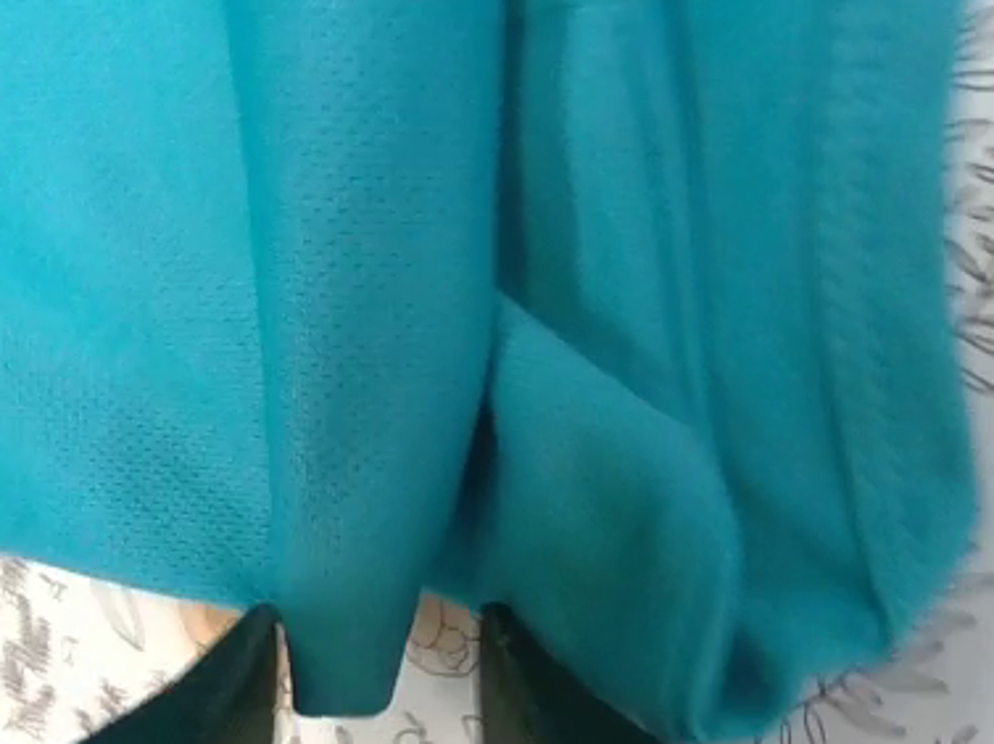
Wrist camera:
Estimate how much forward motion is left before the fingertips draw even with the teal fabric at <322, 233>. Answer in cm.
Answer:
1.6 cm.
How much lateral travel brings the tool tip in line with the teal fabric at <322, 233>? Answer in cm.
Answer:
Left: 0.6 cm.
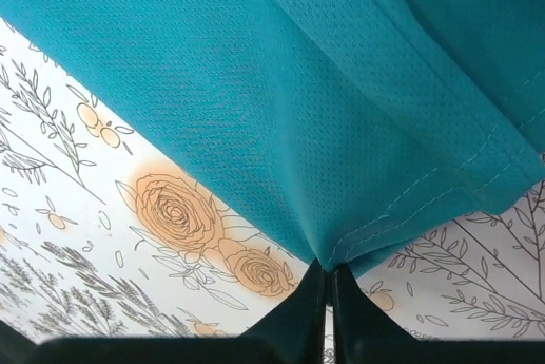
Estimate how much forward motion is left before the fingertips draw even with the teal fabric at <359, 99>. Answer in cm.
Answer:
0.8 cm.
How much lateral travel brings the tool tip in line with the teal fabric at <359, 99>? Answer in cm.
Answer:
Right: 0.8 cm.
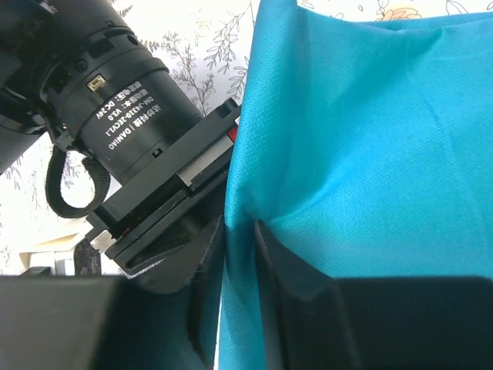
Estimate how much forward motion is left before the fingertips draw even with the teal fabric at <363, 156>. Answer in cm.
Answer:
3.1 cm.
How much lateral travel brings the tool tip in line with the teal fabric at <363, 156>? Answer in cm.
Answer:
Right: 6.5 cm.
